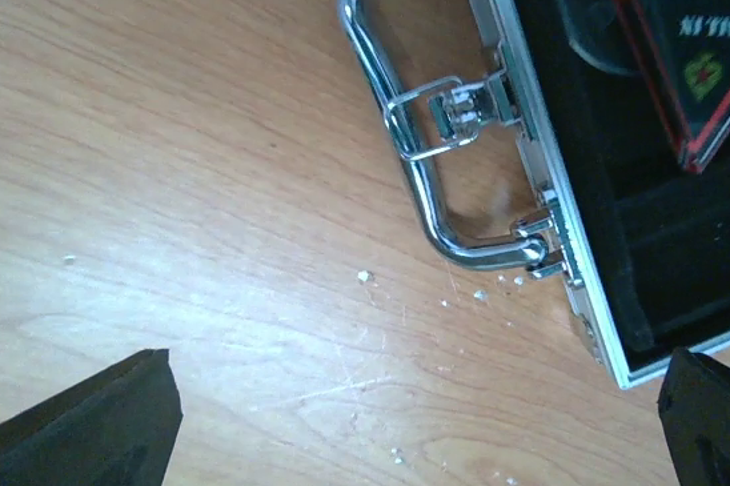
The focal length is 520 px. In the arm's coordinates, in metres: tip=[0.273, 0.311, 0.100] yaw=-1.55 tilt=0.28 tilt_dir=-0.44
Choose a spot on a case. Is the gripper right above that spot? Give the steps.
Case: pixel (673, 258)
Spot straight below the gripper: (389, 243)
Gap right in the picture ≈ 0.103 m
Gap up in the picture ≈ -0.007 m
Picture right, in the arm's axes = (cos(yaw), sin(yaw)) = (cos(-1.55), sin(-1.55)) = (0.021, -1.000)
Picture up, in the arm's axes = (-sin(yaw), cos(yaw)) = (1.000, 0.021)
Move = gap right × picture right + gap up × picture up = 0.103 × (0.021, -1.000) + (-0.007) × (1.000, 0.021) = (-0.005, -0.103) m
Target = tip + move = (0.273, 0.311) + (-0.005, -0.103) = (0.268, 0.208) m
Distance to move = √((-0.005)² + (-0.103)²) = 0.103 m
Lined up (within 0.02 m)? 0.103 ≥ 0.02, so no
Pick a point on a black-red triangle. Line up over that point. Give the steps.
Black-red triangle: pixel (709, 29)
Spot straight below the gripper: (389, 243)
Gap right in the picture ≈ 0.097 m
Gap up in the picture ≈ 0.071 m
Picture right, in the arm's axes = (cos(yaw), sin(yaw)) = (cos(-1.55), sin(-1.55)) = (0.021, -1.000)
Picture up, in the arm's axes = (-sin(yaw), cos(yaw)) = (1.000, 0.021)
Move = gap right × picture right + gap up × picture up = 0.097 × (0.021, -1.000) + 0.071 × (1.000, 0.021) = (0.073, -0.096) m
Target = tip + move = (0.273, 0.311) + (0.073, -0.096) = (0.346, 0.215) m
Distance to move = √(0.073² + (-0.096)²) = 0.121 m
Lined up already (within 0.02 m)? 0.121 ≥ 0.02, so no
